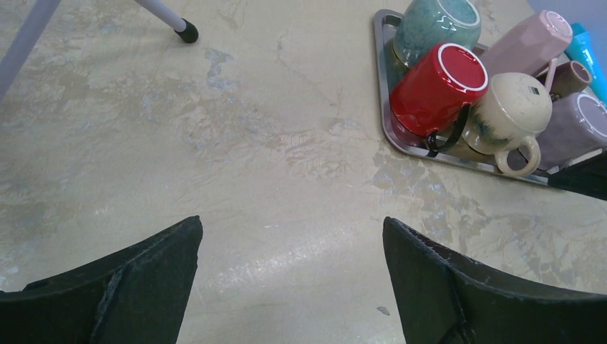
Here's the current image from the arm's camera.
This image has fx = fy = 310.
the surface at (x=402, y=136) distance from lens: 15.4 inches.
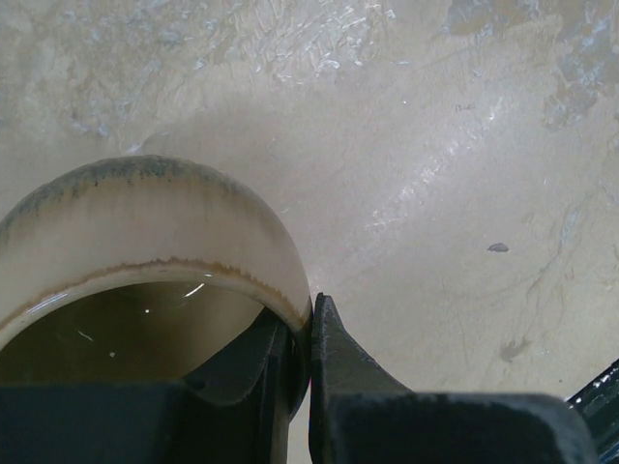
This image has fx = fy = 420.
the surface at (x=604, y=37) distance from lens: 9.3 inches.
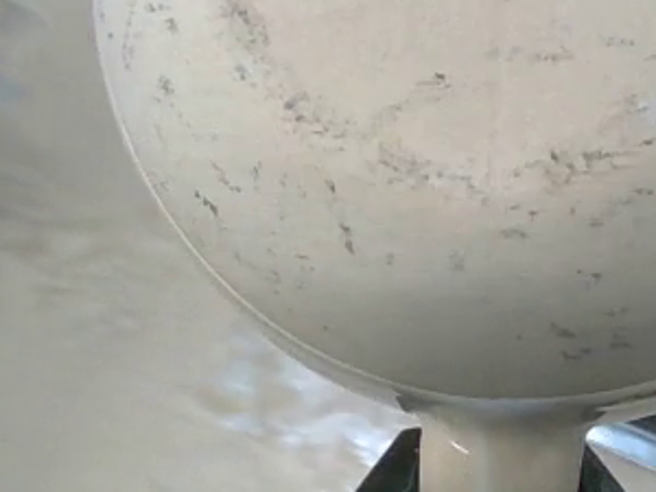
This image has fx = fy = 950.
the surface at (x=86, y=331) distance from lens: 17.3 inches.
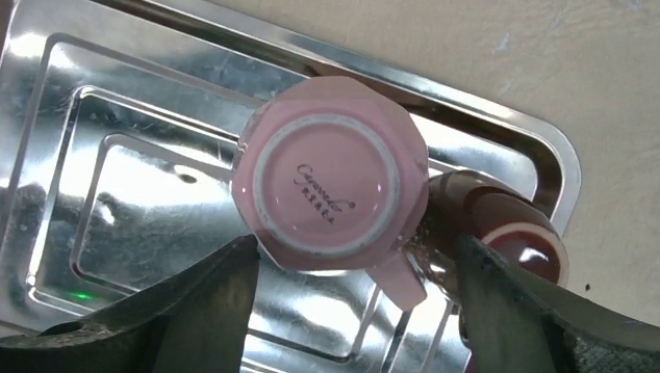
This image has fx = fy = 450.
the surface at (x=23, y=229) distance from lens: 10.8 inches.
